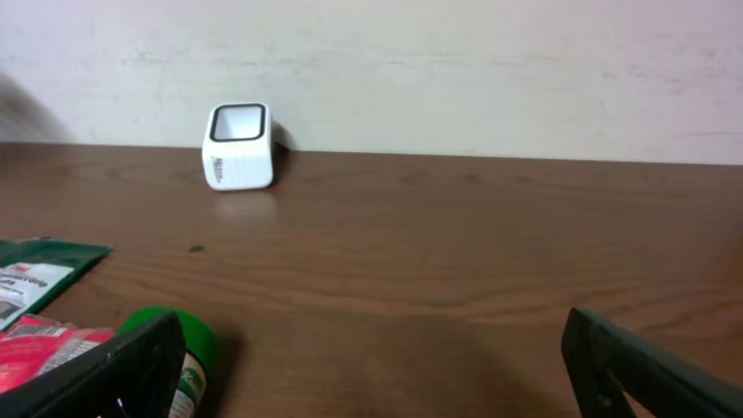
Query: If an outpainting tool extended the scene outward past the pale green packet at pixel (42, 262), away from the green-lidded jar at pixel (202, 346), which border would grow, left or right?
Result: left
Query: Name the side of the green-lidded jar at pixel (202, 346) where the pale green packet at pixel (42, 262) isn't, left or right.
Result: right
Query: Starting at the camera, which would the arm touch after the shorter straight move, the pale green packet at pixel (42, 262) or the green-lidded jar at pixel (202, 346)?
Result: the green-lidded jar
Query: After applying np.flipud to the image, which would appear lower, the pale green packet at pixel (42, 262) or the green-lidded jar at pixel (202, 346)?
Result: the pale green packet
